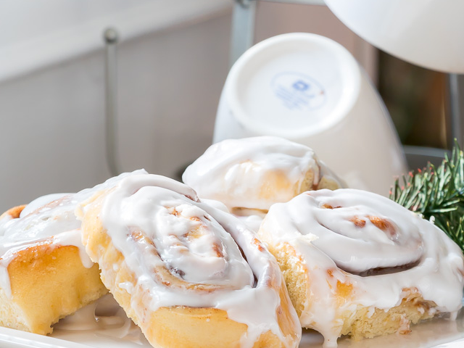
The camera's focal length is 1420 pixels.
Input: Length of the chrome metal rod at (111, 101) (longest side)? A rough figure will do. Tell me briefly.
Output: Looks like 0.10 m.
